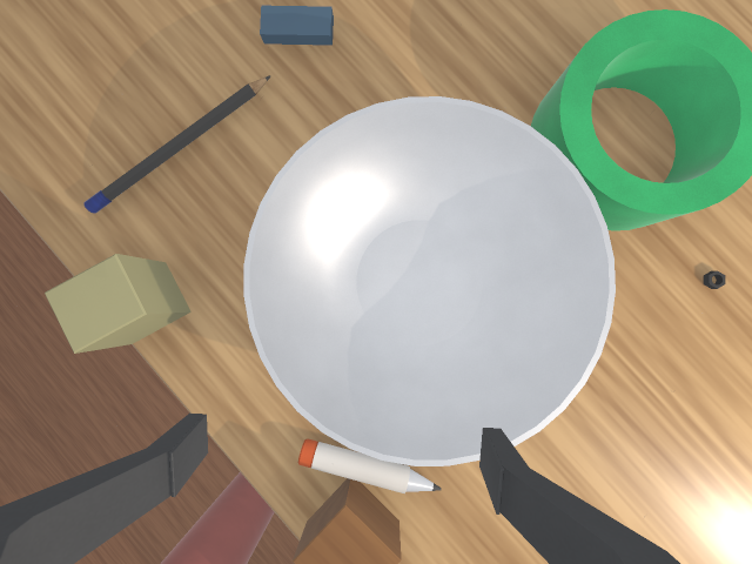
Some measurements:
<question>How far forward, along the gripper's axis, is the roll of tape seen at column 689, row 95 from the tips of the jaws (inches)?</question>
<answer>6.2 in.</answer>
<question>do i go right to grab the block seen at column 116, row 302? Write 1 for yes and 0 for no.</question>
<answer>0</answer>
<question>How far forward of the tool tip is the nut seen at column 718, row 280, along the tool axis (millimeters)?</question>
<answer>152 mm.</answer>
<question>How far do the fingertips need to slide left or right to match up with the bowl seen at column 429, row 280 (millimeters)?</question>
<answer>38 mm to the right.</answer>
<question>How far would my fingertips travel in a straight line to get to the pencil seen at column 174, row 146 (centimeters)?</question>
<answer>22.9 cm.</answer>
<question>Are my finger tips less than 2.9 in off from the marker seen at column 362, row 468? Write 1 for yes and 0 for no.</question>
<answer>0</answer>
